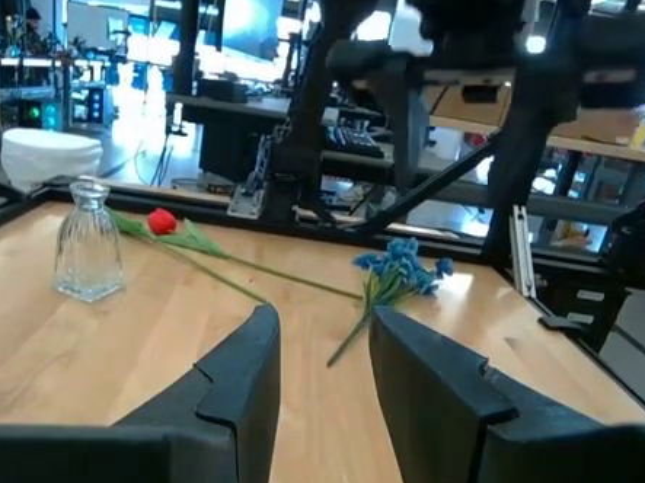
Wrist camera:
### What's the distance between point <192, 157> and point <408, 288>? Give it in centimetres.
99.6 centimetres

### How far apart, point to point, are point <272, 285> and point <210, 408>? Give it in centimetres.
53.1 centimetres

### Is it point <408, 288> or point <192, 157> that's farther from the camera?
point <192, 157>

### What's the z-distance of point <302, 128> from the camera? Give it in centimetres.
68.2 centimetres

